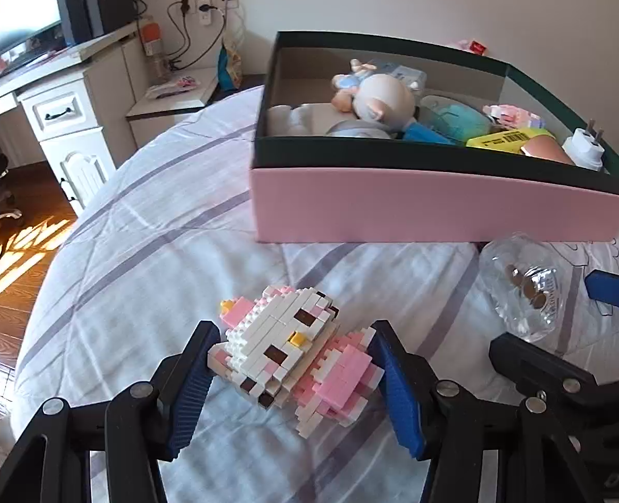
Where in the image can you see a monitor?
(25, 19)

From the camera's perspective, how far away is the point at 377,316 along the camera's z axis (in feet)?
0.43

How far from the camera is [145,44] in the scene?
89.2cm

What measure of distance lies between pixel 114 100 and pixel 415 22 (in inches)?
46.24

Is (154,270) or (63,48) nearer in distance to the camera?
(154,270)

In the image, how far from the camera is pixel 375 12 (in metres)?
0.98

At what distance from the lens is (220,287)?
136 mm

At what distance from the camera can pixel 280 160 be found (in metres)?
0.12

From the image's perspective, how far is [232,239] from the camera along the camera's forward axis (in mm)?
155

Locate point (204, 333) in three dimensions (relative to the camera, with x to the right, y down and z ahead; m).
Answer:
(-0.037, 0.029, 0.105)

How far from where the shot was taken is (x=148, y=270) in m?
0.14

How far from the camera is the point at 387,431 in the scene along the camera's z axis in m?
0.10

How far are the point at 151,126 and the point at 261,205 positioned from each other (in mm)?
1018

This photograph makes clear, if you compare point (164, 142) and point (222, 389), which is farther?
point (164, 142)

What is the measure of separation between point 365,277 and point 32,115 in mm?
1123

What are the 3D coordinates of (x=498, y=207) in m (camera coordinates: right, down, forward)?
(0.099, -0.022, 0.144)

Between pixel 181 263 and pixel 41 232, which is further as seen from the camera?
pixel 41 232

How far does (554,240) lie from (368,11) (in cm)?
123.6
